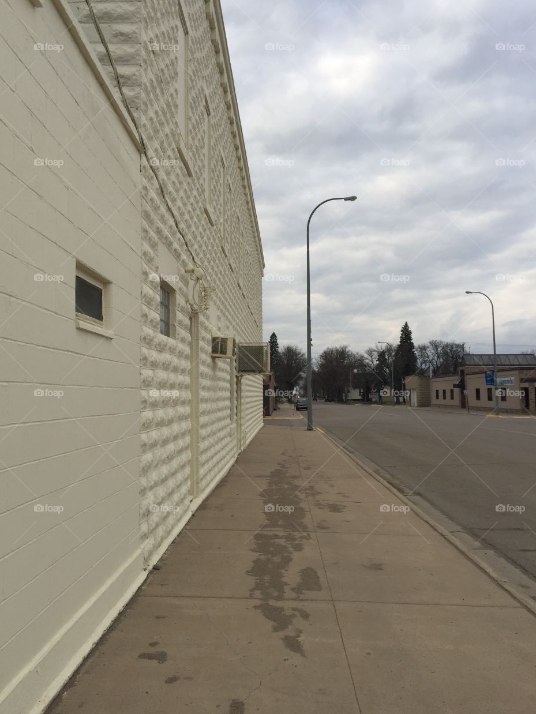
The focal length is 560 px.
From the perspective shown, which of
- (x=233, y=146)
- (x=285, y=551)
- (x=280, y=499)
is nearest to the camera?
(x=285, y=551)

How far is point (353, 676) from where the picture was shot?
351 centimetres

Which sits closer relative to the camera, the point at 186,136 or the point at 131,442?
the point at 131,442

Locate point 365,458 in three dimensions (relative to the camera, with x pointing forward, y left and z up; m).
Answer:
(15.23, -2.67, -2.79)

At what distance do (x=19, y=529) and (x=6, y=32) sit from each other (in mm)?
2440

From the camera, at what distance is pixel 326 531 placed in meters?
7.17

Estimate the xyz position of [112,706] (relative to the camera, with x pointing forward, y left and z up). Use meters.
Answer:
(3.10, 0.87, -1.96)

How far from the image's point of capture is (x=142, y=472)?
5066 mm

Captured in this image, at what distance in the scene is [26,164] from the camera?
2.89 meters

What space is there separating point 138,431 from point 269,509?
12.9 feet

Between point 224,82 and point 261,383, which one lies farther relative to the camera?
point 261,383

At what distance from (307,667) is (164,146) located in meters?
5.20

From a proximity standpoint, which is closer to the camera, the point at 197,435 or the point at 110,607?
the point at 110,607

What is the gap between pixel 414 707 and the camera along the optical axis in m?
3.17

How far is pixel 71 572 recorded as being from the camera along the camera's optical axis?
3.43 m

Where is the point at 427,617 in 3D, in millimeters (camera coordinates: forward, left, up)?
(4440, -1278, -2085)

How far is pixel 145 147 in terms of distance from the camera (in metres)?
5.25

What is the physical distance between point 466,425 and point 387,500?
20.7 metres

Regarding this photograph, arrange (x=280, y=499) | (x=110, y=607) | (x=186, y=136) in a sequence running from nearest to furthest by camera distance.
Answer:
1. (x=110, y=607)
2. (x=186, y=136)
3. (x=280, y=499)

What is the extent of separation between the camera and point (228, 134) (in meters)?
13.3

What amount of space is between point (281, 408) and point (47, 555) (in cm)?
6818

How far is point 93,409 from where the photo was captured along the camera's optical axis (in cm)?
383

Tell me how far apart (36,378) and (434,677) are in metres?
3.02
